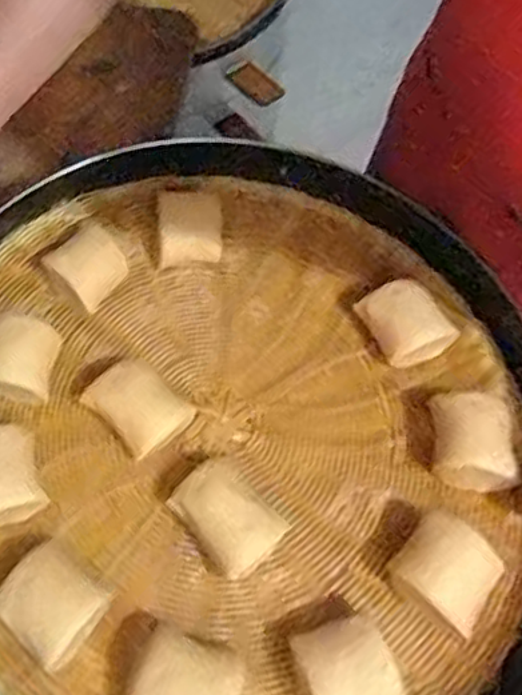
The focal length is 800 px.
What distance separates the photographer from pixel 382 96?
170.0 centimetres

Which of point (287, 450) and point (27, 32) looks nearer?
point (27, 32)

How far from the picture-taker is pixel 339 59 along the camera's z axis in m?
1.671

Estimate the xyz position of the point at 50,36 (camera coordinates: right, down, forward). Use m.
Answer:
(-0.118, -0.175, 0.420)

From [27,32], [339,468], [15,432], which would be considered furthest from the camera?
[339,468]

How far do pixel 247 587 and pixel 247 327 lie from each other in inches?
7.26

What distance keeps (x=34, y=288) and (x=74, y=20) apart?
22.6 centimetres

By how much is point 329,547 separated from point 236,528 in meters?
0.073

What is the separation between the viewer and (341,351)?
0.617m

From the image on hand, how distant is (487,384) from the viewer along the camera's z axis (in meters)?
0.623

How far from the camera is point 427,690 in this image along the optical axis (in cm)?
51.7

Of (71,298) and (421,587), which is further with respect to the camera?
(71,298)

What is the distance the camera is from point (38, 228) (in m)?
0.606

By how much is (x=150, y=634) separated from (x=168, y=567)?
41mm

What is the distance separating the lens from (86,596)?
47.7cm

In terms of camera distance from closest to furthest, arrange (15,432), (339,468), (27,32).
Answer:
1. (27,32)
2. (15,432)
3. (339,468)

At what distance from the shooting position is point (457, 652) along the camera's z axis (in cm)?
52.7

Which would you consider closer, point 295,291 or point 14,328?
point 14,328

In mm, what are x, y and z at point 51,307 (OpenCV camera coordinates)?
(-156, -30, 582)

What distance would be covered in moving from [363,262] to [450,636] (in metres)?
0.270

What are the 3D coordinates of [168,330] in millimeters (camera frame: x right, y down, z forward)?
(-70, -14, 600)

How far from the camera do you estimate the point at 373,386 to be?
607 millimetres

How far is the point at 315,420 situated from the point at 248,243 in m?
0.150
